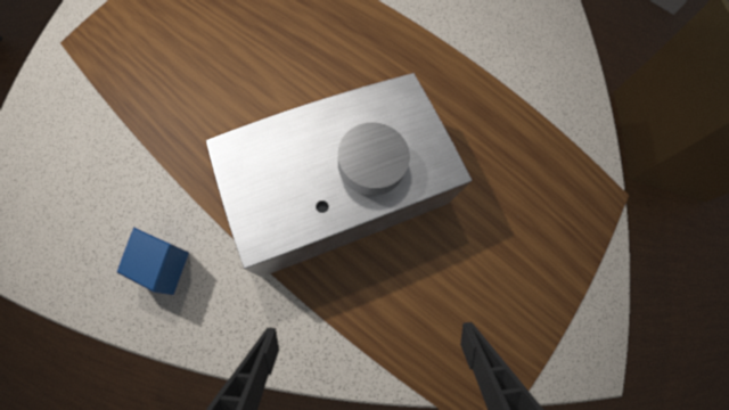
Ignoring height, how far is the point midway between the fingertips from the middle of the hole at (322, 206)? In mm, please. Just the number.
75

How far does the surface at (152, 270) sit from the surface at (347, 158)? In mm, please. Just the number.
151

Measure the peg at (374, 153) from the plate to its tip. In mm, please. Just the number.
14

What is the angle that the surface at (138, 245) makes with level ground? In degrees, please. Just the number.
0

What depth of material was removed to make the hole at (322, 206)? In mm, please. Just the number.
12

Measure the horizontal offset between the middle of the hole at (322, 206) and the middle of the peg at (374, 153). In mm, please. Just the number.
42

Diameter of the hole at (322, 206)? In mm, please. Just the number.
8

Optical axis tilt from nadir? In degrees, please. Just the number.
17

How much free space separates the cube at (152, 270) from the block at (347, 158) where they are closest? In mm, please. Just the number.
47

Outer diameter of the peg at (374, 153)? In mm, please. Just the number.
43

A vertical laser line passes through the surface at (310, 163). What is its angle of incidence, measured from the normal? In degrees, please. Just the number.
0

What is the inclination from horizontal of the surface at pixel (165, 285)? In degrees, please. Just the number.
90

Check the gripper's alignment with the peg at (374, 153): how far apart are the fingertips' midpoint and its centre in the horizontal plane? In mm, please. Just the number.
102

